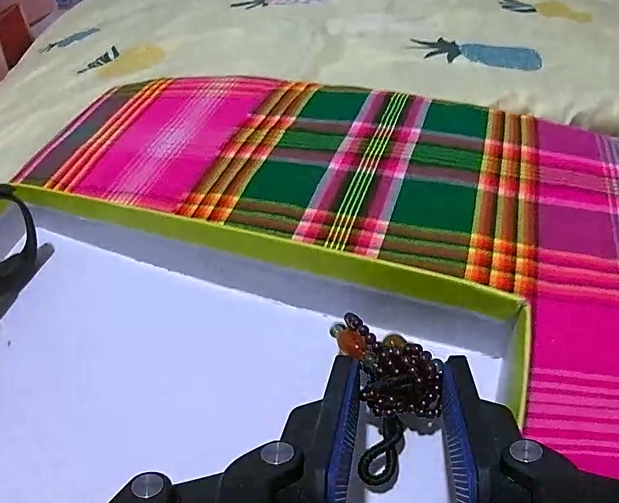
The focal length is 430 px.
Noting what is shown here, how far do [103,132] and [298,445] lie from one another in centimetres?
29.0

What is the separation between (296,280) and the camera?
15.4 cm

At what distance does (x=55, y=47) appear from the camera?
78.4cm

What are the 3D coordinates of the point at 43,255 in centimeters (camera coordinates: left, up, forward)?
(15.2, -0.1, 21.0)

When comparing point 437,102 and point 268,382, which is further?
point 437,102

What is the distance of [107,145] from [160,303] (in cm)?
16.1

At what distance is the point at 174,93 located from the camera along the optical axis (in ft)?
1.006

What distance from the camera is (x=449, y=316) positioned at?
13.3 centimetres

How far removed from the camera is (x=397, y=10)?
1.997ft

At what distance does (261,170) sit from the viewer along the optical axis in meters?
0.227

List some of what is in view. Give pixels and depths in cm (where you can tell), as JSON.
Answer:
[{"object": "bunched dark-red bead bracelet", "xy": [404, 377]}, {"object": "shallow white tray", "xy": [120, 374], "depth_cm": 15.6}]

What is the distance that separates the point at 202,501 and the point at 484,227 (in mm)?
158

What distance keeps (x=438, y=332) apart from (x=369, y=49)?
44.6 cm

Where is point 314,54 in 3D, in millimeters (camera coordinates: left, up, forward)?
(2, 239, 489)

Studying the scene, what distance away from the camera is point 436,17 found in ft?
1.890

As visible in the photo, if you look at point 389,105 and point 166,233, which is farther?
point 389,105

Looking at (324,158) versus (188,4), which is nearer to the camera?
(324,158)

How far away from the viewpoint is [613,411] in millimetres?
115
